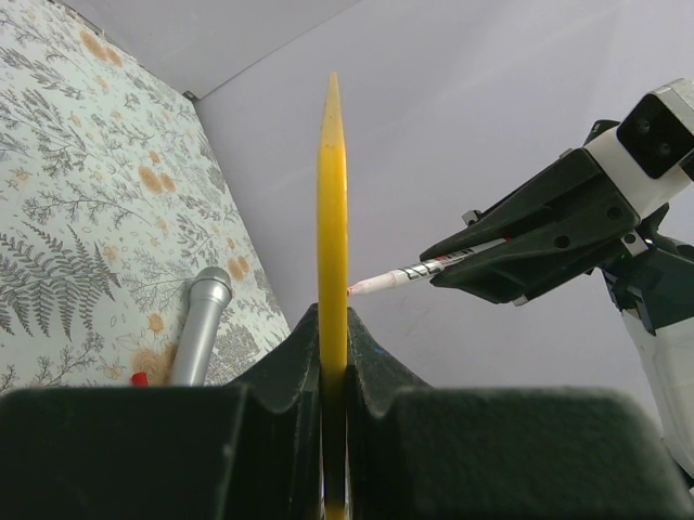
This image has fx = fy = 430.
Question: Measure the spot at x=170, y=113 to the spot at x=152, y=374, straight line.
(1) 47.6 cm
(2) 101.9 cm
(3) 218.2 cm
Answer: (1) 47.6 cm

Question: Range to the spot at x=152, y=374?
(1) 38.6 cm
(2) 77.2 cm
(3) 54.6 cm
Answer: (1) 38.6 cm

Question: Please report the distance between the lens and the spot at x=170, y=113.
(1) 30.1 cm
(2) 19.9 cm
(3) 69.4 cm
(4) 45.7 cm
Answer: (3) 69.4 cm

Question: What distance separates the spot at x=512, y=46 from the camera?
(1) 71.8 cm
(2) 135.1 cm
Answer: (1) 71.8 cm

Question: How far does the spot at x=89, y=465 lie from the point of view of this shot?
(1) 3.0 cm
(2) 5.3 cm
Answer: (1) 3.0 cm

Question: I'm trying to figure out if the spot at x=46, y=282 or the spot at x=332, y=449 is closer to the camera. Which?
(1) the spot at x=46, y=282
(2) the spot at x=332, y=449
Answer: (2) the spot at x=332, y=449

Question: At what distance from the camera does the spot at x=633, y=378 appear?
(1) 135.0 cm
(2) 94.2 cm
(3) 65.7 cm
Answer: (3) 65.7 cm

